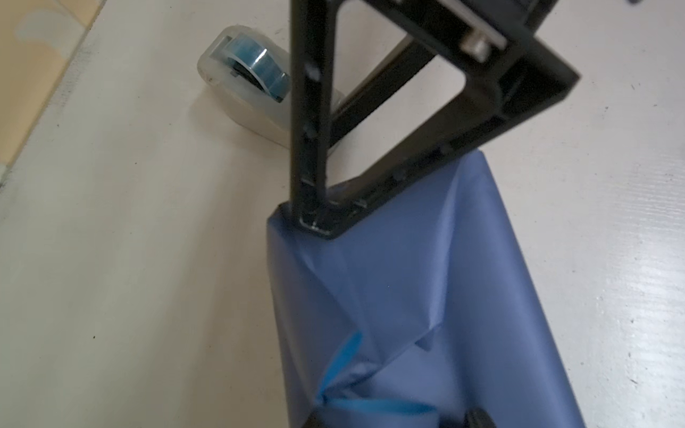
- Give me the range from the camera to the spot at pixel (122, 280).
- 31.3 centimeters from the camera.
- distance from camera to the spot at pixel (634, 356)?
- It's about 18.1 centimeters away.
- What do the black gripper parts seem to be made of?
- They seem to be made of hard plastic.
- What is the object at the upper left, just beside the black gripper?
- A clear tape dispenser
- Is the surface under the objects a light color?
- Yes, it's whitish.
